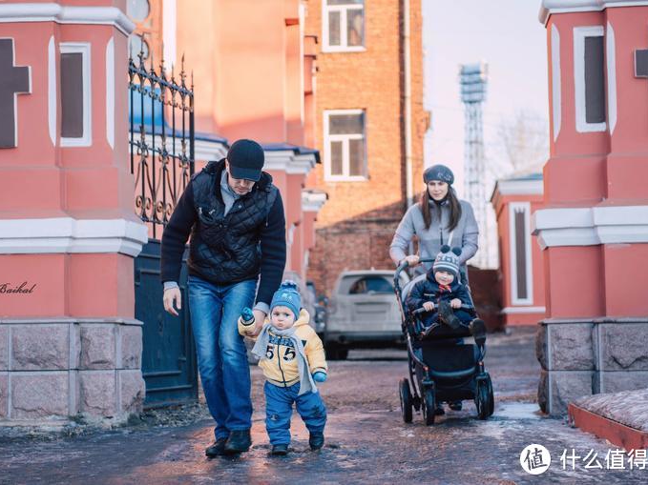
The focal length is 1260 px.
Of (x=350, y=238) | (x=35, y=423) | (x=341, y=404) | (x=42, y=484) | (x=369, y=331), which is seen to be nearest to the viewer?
(x=42, y=484)

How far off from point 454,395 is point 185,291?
3.26 m

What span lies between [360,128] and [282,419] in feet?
97.3

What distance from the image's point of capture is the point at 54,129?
952 centimetres

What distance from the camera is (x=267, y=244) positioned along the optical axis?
758cm

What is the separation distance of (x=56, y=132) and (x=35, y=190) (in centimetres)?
47

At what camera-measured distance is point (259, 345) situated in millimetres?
7498

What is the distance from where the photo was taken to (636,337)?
9.42 meters

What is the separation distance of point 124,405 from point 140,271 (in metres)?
1.30

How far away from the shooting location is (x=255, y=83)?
20108 mm

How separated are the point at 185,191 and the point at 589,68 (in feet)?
12.8

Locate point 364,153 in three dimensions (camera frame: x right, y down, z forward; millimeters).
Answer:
(1166, -2583, 36591)

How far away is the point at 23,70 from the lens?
949cm

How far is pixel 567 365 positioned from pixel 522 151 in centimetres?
5818

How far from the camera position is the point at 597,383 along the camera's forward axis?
9485mm

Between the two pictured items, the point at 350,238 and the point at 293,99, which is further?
the point at 350,238

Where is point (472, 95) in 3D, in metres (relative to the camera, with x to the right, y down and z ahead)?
(7.75, -7.66, 65.59)

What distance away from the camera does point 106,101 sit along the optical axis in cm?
965

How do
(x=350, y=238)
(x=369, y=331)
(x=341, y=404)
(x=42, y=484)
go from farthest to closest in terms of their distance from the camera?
(x=350, y=238) > (x=369, y=331) > (x=341, y=404) > (x=42, y=484)

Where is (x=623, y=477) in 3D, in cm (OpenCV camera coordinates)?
(147, 116, 619)

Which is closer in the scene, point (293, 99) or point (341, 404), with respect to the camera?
point (341, 404)

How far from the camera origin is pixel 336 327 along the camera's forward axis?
2162 centimetres

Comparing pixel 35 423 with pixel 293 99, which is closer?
pixel 35 423
